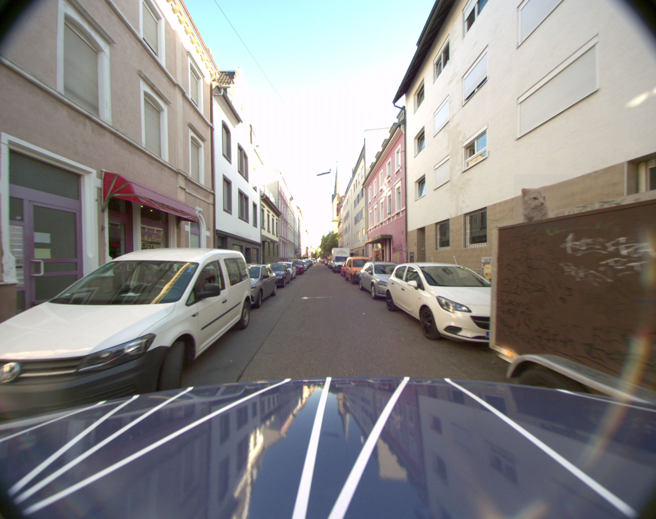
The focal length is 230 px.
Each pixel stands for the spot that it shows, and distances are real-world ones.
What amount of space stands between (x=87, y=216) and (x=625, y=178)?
39.4 ft

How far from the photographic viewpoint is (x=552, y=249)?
2.13 metres

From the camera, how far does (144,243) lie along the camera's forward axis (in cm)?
797

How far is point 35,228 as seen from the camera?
4888 mm

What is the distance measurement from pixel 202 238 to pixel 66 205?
6.16 metres

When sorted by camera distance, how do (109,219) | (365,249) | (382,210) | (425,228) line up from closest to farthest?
(109,219), (425,228), (382,210), (365,249)

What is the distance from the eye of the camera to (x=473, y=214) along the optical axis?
30.2ft

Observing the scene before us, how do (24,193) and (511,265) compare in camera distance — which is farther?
(24,193)

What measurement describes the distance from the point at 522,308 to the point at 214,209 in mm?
13384

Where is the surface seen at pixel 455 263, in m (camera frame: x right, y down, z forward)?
(5.03, 0.05, 9.16)

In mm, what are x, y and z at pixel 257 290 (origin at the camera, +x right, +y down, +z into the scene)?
(-2360, 927, 7577)

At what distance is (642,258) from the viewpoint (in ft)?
5.10

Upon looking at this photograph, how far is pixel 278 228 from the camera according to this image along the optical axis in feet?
107

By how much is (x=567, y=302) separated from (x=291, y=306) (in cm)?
748

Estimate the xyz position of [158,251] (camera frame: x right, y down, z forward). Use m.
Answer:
(-6.46, -0.41, 8.71)

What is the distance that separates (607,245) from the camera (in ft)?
5.71

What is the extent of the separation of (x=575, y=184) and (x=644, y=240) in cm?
562

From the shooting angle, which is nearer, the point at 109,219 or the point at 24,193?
the point at 24,193

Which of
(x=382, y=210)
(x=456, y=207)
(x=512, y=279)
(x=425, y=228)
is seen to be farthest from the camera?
(x=382, y=210)

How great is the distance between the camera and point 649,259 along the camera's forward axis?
5.00ft

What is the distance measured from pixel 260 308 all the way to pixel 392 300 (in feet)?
15.2

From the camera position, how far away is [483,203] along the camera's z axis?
8593 millimetres

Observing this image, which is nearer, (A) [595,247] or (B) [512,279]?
(A) [595,247]
